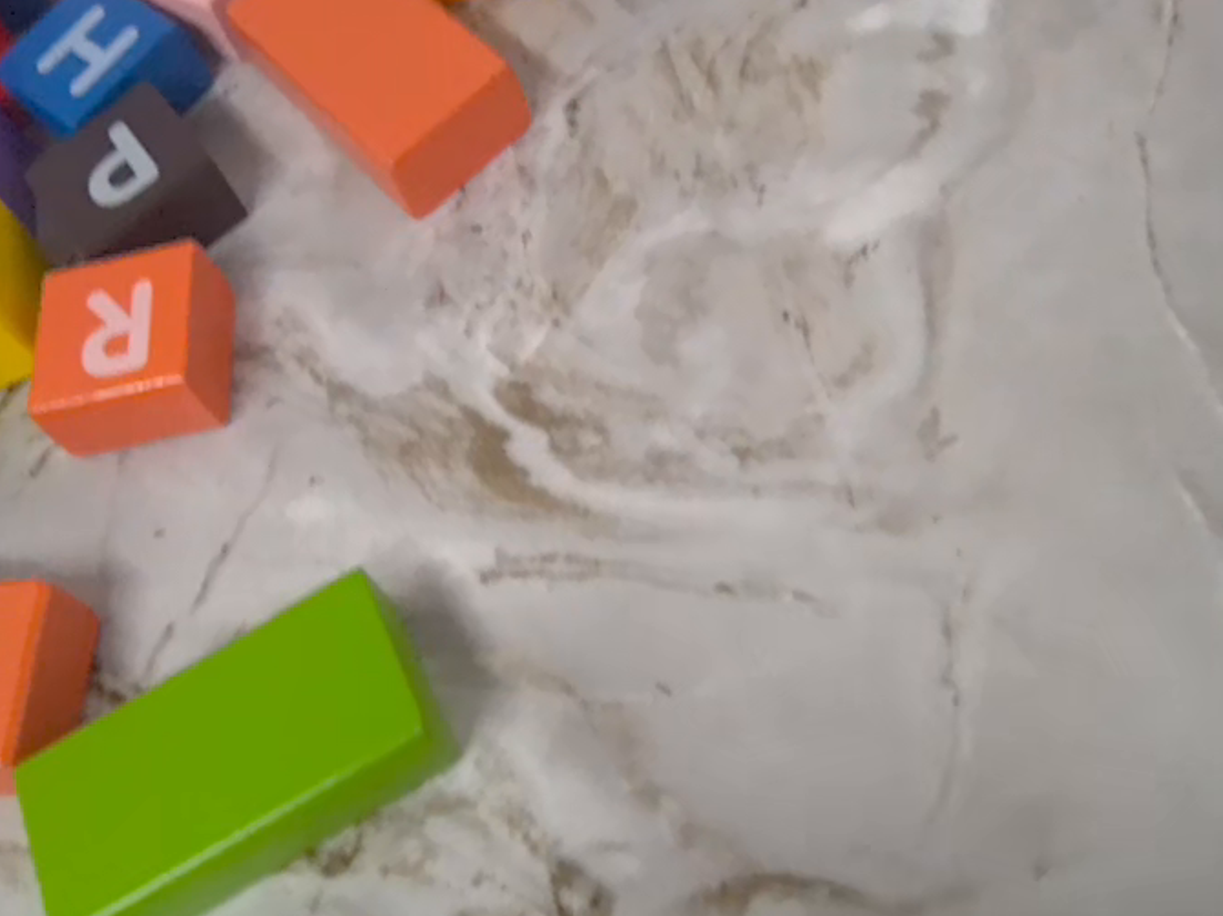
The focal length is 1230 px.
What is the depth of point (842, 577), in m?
0.189
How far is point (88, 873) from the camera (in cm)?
17.6
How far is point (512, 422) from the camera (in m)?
0.211
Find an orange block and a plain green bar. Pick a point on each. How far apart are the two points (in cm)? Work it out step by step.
Orange block: at (402, 83), depth: about 22.7 cm
Plain green bar: at (243, 759), depth: about 17.9 cm
Difference in the image plane: about 11.1 cm
Depth difference = 22.7 - 17.9 = 4.8 cm
Total distance = sqrt(difference in the image plane^2 + depth difference^2) = sqrt(11.1^2 + 4.8^2) = 12.1 cm
